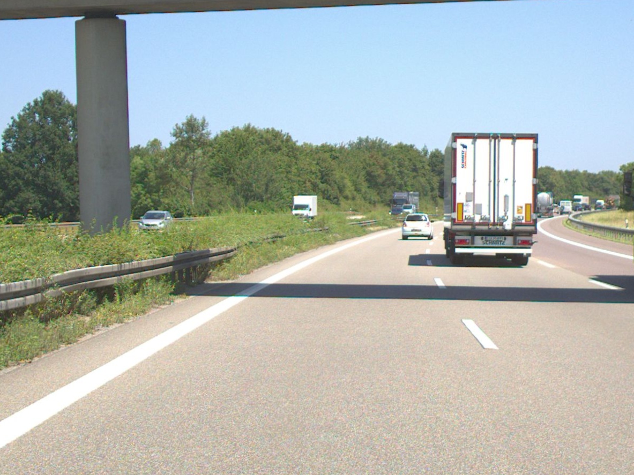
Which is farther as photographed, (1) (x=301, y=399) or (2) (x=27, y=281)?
(2) (x=27, y=281)

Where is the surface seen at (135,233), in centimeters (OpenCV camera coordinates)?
(-308, -7, 3124)

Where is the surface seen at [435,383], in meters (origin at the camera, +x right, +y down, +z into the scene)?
(1.07, 1.31, 16.61)

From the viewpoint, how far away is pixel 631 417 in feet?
45.6

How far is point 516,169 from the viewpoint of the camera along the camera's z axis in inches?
2129

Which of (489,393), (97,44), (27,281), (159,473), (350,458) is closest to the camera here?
(159,473)

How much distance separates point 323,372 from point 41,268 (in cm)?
579

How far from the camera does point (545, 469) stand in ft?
35.4

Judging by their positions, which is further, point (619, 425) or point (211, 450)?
point (619, 425)

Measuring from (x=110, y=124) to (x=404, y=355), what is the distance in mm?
17361

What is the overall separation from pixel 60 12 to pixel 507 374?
21.3m

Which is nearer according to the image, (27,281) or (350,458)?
(350,458)

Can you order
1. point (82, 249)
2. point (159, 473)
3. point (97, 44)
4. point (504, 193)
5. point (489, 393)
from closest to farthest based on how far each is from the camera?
point (159, 473)
point (489, 393)
point (82, 249)
point (97, 44)
point (504, 193)

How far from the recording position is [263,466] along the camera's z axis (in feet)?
36.3

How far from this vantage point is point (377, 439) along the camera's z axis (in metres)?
12.3

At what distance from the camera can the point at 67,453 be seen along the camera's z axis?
1165 cm

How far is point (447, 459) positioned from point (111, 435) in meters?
2.50

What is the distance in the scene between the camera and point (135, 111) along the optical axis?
36.1m

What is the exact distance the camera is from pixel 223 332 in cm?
2347

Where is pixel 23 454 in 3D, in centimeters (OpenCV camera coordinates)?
(-183, 135, 1152)

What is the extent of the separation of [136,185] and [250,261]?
1149 centimetres

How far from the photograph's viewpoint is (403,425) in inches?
522

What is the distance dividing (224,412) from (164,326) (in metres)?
10.6
